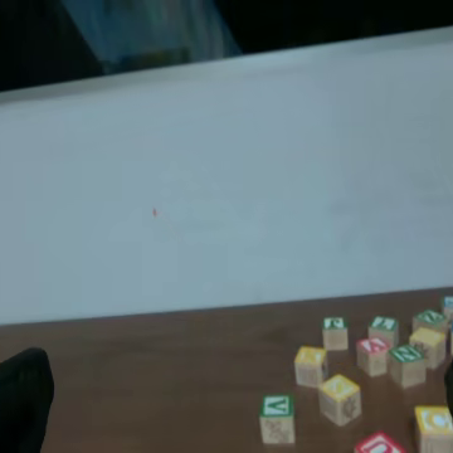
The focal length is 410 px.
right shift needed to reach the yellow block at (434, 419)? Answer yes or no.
Yes
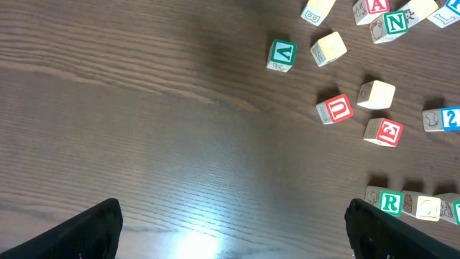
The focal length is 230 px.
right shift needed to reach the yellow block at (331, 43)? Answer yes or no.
Yes
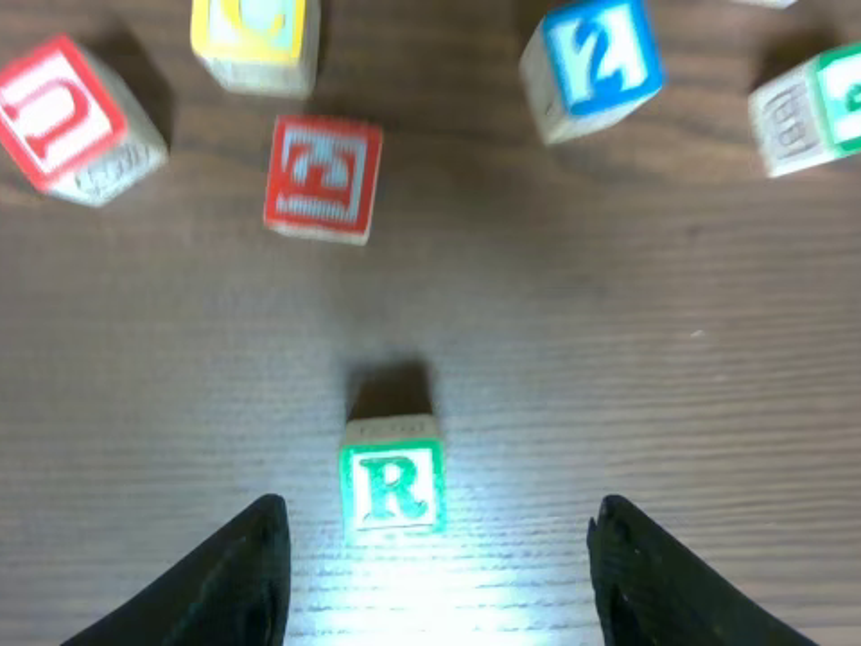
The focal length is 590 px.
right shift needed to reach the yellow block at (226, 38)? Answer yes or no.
No
